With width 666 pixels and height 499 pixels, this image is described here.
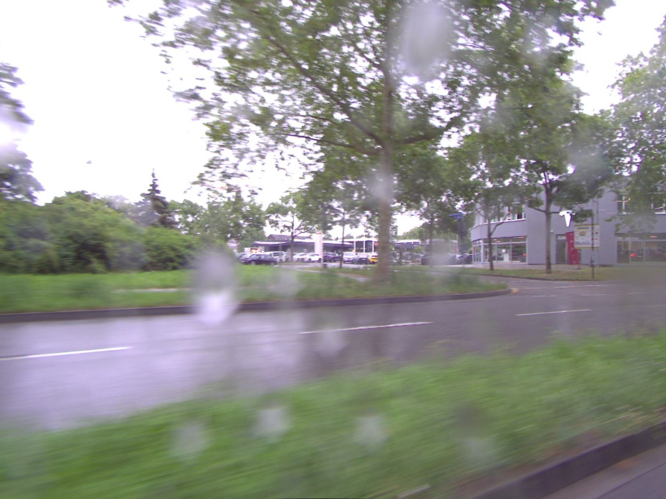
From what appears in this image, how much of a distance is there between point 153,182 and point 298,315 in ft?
130

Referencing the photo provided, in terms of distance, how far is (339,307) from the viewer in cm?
935

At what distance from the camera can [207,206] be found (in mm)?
53717

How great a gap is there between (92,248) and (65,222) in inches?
67.8

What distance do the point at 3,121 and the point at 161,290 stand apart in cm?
745

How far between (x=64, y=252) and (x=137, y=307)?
14.5m

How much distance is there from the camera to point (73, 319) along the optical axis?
834cm

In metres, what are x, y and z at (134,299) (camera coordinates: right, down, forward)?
(-4.27, 1.03, 8.69)

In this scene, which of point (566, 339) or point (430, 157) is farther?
point (430, 157)

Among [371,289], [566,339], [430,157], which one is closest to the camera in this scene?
[566,339]

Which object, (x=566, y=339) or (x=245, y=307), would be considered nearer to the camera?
(x=566, y=339)

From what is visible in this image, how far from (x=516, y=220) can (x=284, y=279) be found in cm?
4161

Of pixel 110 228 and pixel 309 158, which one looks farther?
pixel 110 228

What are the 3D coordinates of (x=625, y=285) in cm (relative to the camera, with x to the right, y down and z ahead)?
(1271, 150, 1813)

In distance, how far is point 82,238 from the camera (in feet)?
68.6

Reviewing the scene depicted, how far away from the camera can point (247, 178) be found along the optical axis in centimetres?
1740

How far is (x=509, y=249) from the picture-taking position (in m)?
47.5

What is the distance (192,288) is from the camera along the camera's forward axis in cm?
981

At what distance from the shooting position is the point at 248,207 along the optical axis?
2093 inches

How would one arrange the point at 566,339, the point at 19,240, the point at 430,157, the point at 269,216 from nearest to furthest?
1. the point at 566,339
2. the point at 430,157
3. the point at 19,240
4. the point at 269,216

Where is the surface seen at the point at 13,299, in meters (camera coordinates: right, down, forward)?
(-6.16, 0.93, 7.74)

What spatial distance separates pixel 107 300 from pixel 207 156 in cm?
825

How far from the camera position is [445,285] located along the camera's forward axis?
13.6 meters
